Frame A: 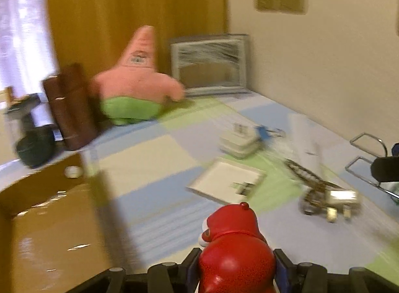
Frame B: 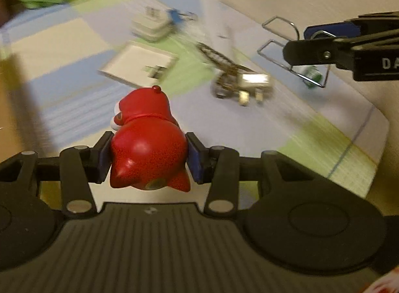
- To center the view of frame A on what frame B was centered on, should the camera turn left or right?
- Right
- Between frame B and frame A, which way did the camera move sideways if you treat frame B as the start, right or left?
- Left
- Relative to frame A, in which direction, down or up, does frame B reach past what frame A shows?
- Down
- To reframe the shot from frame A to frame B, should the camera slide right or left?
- Right
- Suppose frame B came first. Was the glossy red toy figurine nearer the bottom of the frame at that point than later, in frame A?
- No
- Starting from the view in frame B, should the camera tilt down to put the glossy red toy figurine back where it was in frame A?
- No
